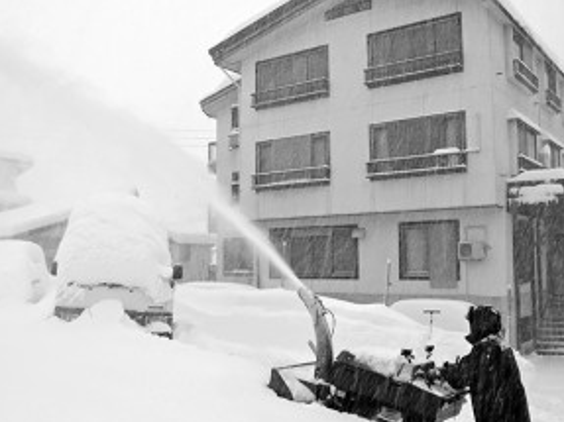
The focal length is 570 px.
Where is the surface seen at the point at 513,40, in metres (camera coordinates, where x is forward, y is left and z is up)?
(18.06, -7.34, 5.42)

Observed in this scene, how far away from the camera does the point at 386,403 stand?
4.97 meters

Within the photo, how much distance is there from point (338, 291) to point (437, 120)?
6.29 meters

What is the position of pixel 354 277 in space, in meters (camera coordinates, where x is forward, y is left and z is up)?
(18.73, -2.42, -2.19)

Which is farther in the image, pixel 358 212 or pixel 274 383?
pixel 358 212

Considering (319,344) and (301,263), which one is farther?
(301,263)

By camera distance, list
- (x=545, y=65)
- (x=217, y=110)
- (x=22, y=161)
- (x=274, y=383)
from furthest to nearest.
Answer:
(x=22, y=161), (x=217, y=110), (x=545, y=65), (x=274, y=383)

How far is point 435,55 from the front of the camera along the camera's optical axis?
17.5m

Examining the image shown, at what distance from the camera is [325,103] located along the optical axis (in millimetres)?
19718

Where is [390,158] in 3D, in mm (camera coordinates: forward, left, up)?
(18311, -3496, 1725)

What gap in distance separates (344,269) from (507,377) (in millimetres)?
14000

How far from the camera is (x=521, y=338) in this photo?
16336 mm

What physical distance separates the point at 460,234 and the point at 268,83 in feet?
30.0

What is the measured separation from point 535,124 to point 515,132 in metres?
1.86

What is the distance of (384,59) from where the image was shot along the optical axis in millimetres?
18640

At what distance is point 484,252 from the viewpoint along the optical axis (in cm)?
1612

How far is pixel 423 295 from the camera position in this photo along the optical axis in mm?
17082

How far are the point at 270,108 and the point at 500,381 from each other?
16.9m

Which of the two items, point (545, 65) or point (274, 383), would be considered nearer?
point (274, 383)

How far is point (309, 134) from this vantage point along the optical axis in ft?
65.8

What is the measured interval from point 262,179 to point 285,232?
2.15 m

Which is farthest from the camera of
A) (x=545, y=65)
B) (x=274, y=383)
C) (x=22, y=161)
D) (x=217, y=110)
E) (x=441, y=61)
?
(x=22, y=161)

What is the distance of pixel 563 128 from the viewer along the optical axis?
2295cm
